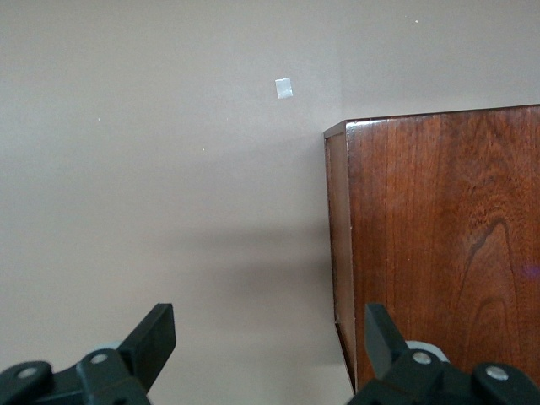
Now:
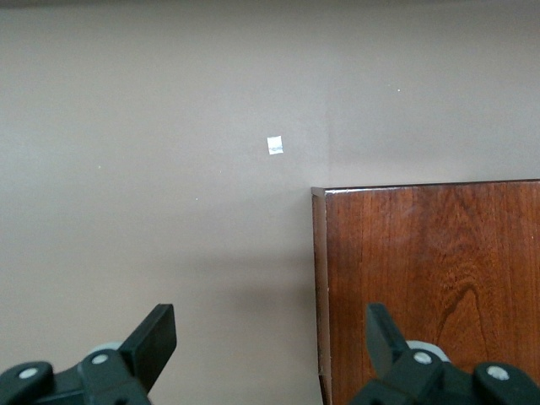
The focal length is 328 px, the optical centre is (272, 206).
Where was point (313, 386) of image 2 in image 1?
[329, 334]
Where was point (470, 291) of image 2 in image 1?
[500, 225]
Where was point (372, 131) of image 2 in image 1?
[387, 68]
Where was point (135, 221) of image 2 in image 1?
[140, 175]
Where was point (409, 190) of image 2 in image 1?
[437, 118]
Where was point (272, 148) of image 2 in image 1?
[281, 91]
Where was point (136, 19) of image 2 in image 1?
out of view
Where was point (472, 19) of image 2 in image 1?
out of view
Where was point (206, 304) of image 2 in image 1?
[218, 257]
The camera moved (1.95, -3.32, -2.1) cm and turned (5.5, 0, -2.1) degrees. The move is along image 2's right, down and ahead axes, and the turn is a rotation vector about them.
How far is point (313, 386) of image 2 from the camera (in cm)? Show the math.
Match in image 1: (329, 334)
Lens distortion: small
Without the rotation = (329, 334) rotated by (-5.5, 0, 2.1) degrees = (326, 374)
Shift in x = 326 - 313 = 13 px
Pixels from centre = 326 - 272 = 54 px
Depth = (focal length * move right - pixels from centre * move ahead) / shift = (328 * 1.95 - 54 * (-2.1)) / 13 = (639.6 - (-113.4)) / 13 = 753 / 13 = 57.9 cm
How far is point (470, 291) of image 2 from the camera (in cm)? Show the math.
Match in image 1: (500, 225)
Lens distortion: small
Without the rotation = (500, 225) rotated by (-5.5, 0, 2.1) degrees = (501, 265)
Shift in x = 501 - 470 = 31 px
Pixels from centre = 501 - 272 = 229 px
Depth = (focal length * move right - pixels from centre * move ahead) / shift = (328 * 1.95 - 229 * (-2.1)) / 31 = (639.6 - (-480.9)) / 31 = 1120.5 / 31 = 36.1 cm
